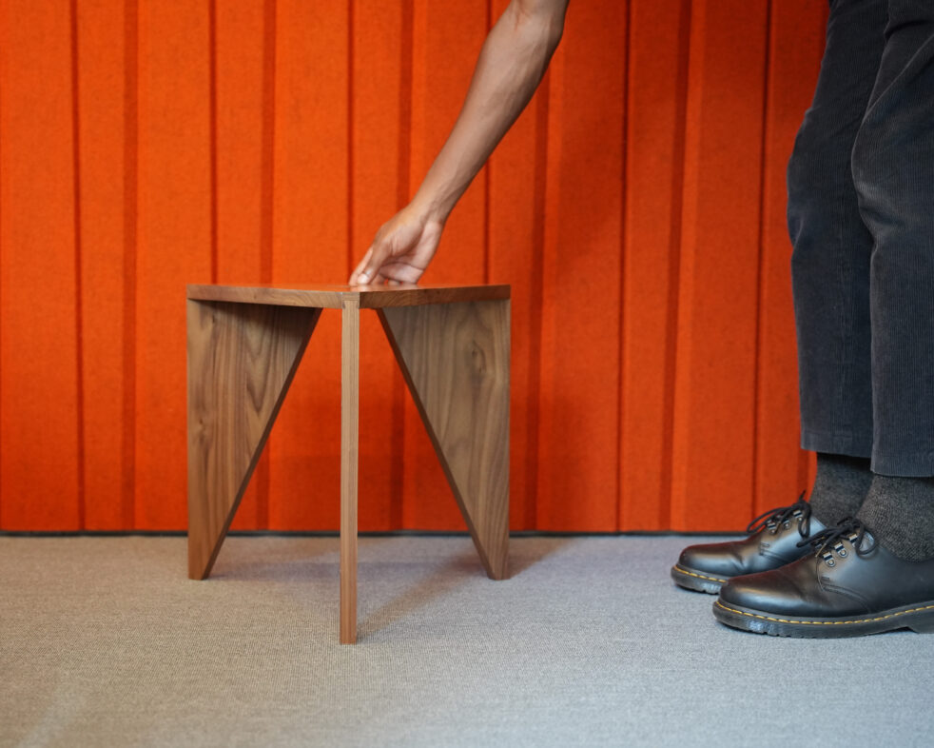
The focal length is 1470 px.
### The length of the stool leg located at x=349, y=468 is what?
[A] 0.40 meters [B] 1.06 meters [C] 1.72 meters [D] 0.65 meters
[A] 0.40 meters

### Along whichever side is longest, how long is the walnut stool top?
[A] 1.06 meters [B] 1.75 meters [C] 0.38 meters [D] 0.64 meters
[C] 0.38 meters

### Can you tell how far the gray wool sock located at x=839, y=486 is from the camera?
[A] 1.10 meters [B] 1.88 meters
[B] 1.88 meters

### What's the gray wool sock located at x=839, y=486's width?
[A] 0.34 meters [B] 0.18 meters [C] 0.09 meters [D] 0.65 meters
[C] 0.09 meters

